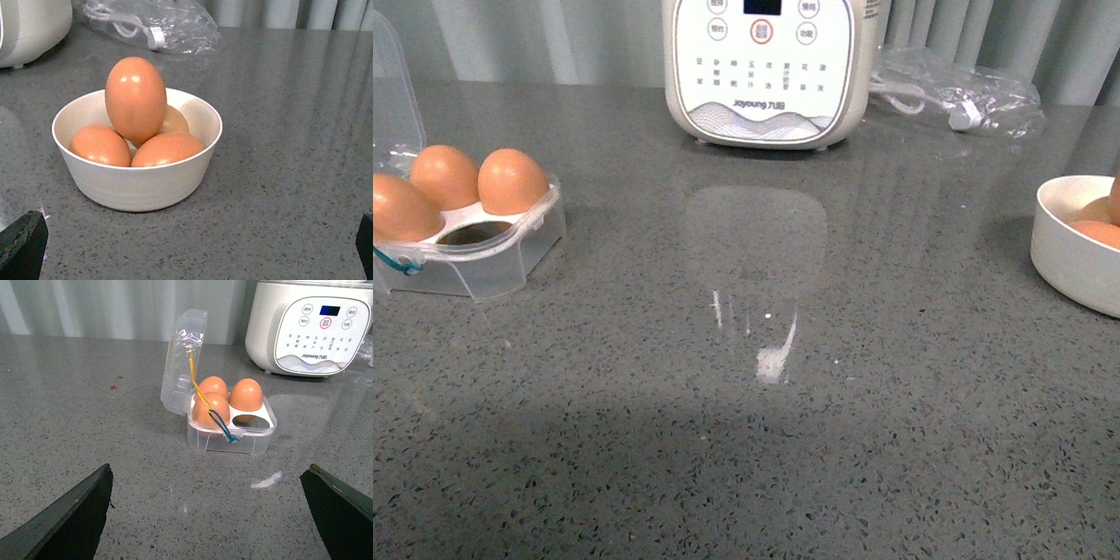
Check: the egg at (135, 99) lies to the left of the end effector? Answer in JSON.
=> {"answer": true}
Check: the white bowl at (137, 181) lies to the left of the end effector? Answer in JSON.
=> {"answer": true}
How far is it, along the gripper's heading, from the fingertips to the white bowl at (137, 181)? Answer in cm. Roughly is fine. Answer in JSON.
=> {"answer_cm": 11}
